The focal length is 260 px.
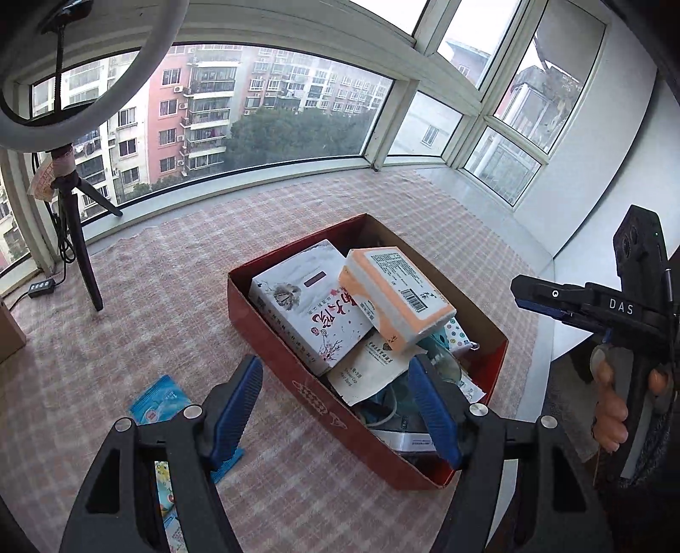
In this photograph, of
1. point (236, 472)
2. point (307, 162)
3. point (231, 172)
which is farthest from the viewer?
point (307, 162)

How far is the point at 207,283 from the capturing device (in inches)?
13.50

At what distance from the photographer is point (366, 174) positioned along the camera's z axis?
748mm

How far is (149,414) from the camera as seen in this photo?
20.7 cm

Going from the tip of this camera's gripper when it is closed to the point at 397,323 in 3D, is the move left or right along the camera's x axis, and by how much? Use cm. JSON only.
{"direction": "right", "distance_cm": 5.7}

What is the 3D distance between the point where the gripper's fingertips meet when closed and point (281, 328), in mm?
143

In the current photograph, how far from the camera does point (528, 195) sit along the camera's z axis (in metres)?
1.009

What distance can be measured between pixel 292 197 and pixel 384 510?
57.9 centimetres

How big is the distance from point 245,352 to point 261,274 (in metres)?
0.103

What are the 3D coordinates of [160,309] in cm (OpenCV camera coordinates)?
(-23.5, 2.8, 29.3)

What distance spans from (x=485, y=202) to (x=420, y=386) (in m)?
1.228

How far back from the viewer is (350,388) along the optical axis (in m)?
0.254

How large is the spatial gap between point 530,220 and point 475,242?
2.326ft

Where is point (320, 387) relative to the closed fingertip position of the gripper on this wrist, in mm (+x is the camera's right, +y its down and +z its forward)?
(-13, 51, 84)

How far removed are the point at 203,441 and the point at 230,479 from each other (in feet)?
0.699

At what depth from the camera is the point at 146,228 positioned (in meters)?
0.361

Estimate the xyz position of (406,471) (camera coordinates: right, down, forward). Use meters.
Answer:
(0.064, 0.168, 0.192)

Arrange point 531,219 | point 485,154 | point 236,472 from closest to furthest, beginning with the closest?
1. point 236,472
2. point 531,219
3. point 485,154

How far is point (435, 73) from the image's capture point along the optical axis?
1.877 feet

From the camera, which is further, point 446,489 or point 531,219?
point 531,219

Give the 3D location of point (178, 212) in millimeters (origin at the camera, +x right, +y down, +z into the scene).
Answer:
(-297, -143, 413)

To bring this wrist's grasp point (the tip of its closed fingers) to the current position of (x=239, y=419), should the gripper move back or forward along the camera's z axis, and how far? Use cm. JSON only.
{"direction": "back", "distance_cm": 4.8}

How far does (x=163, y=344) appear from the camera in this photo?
0.874 ft

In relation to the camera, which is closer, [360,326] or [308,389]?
[308,389]

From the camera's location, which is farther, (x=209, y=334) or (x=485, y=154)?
(x=485, y=154)

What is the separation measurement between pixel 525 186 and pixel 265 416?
1474 mm

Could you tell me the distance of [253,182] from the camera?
51.8cm
